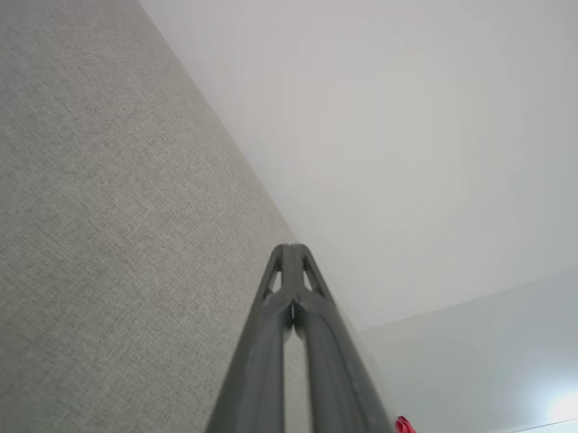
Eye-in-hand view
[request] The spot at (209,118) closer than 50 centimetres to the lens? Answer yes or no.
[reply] Yes.
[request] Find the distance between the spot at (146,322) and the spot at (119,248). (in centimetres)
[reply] Around 5.0 centimetres.
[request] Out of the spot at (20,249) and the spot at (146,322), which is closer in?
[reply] The spot at (20,249).
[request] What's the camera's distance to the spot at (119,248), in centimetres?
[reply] Around 19.1 centimetres.
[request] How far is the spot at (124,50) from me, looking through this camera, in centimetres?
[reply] Around 28.3 centimetres.
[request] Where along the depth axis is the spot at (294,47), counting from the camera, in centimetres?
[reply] Around 48.6 centimetres.
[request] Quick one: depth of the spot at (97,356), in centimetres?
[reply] Around 15.9 centimetres.
